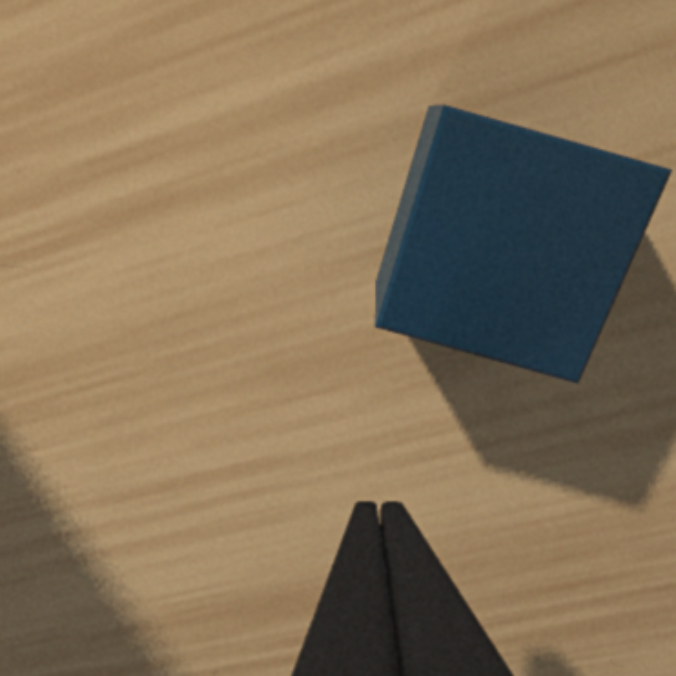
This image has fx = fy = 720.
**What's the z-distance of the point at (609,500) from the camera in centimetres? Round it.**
19

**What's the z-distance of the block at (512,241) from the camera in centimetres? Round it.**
13

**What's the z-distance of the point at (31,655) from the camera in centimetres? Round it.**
21

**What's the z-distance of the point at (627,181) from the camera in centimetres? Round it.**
13

